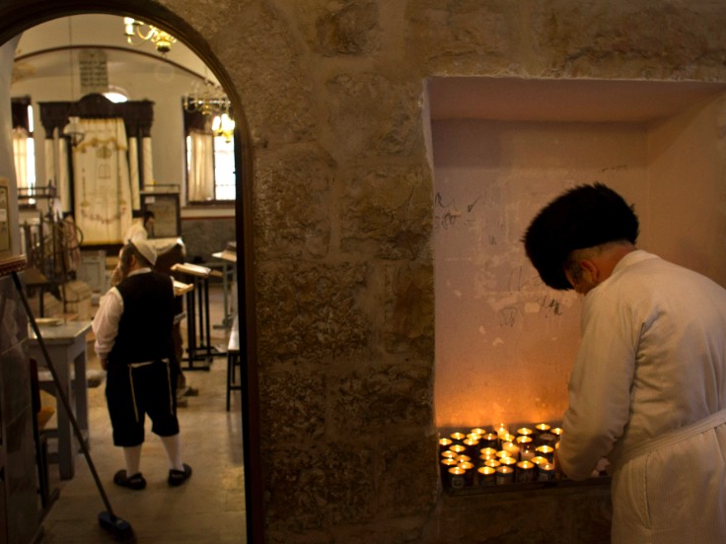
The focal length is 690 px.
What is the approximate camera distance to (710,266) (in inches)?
92.1

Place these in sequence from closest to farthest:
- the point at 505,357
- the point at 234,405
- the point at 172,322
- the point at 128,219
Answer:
the point at 505,357 → the point at 172,322 → the point at 234,405 → the point at 128,219

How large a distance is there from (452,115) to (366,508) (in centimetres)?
143

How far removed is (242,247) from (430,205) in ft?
1.88

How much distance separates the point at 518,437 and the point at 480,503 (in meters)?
0.51

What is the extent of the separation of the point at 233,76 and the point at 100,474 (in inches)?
135

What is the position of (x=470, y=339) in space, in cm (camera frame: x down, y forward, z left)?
(27, 273, -42)

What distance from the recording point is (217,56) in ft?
6.13

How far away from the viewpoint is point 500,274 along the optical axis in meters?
2.73

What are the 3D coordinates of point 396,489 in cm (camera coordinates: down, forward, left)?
(65, 206, -10)

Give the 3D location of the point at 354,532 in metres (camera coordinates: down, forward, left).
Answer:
(0.78, 2.04, 0.03)

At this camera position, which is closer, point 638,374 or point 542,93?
point 638,374

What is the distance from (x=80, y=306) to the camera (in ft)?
34.4

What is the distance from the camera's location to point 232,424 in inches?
215

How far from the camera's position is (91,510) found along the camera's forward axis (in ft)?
12.6

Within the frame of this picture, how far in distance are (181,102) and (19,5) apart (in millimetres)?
13348

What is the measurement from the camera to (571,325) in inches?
110

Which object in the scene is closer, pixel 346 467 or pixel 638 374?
pixel 638 374

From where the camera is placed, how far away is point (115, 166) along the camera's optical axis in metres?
14.5

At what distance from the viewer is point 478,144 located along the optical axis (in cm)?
266

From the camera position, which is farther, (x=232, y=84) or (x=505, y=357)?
(x=505, y=357)

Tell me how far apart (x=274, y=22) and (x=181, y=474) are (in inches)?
129

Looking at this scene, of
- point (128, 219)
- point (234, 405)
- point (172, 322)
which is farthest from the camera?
point (128, 219)
